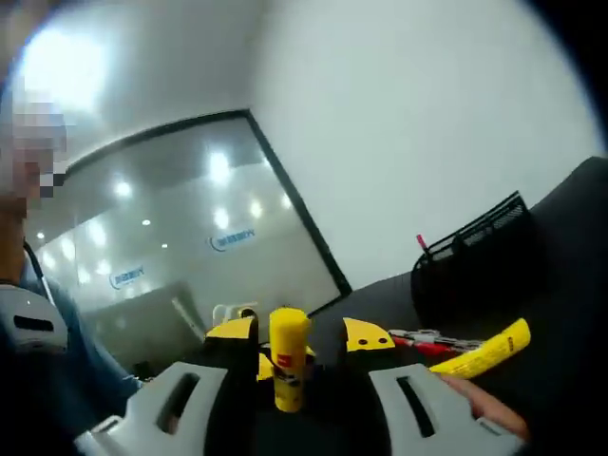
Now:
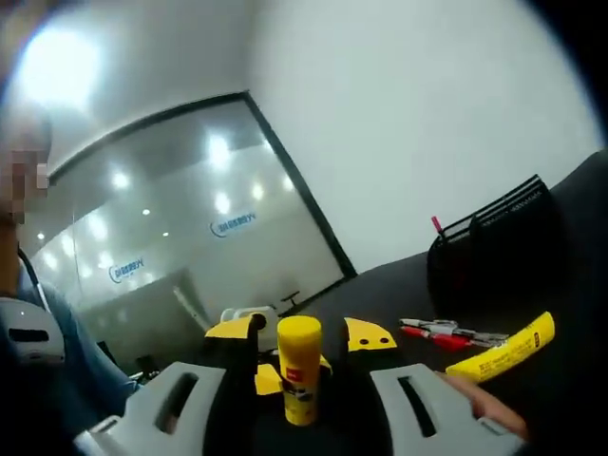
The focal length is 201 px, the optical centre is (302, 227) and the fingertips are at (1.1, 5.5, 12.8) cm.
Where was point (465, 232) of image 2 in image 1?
[448, 248]
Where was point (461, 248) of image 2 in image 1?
[445, 264]
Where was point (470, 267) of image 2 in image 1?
[453, 281]
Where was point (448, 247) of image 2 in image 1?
[433, 264]
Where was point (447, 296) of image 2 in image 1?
[432, 309]
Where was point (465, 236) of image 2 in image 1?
[448, 252]
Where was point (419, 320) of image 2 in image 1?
[405, 331]
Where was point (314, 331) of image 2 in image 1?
[304, 320]
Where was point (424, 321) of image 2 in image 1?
[409, 331]
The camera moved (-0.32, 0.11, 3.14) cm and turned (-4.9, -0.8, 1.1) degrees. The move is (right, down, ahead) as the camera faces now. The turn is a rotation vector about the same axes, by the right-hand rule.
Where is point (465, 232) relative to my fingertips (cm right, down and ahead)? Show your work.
Same point in image 1: (448, 248)
Lens distortion: too large to triangulate
Depth by eye: about 22.4 cm
Right of the camera: about 24.1 cm
Down from the camera: about 0.7 cm
Offset = (right, down, depth) - fingertips = (24.1, 0.7, 22.4) - (1.1, 5.5, 12.8) = (23.0, -4.8, 9.6) cm
Between the fingers? no
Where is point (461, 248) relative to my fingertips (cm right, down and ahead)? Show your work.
Same point in image 1: (445, 264)
Lens distortion: too large to triangulate
Depth by eye: about 22.8 cm
Right of the camera: about 23.5 cm
Down from the camera: about 3.1 cm
Offset = (right, down, depth) - fingertips = (23.5, 3.1, 22.8) - (1.1, 5.5, 12.8) = (22.4, -2.4, 10.0) cm
Between the fingers? no
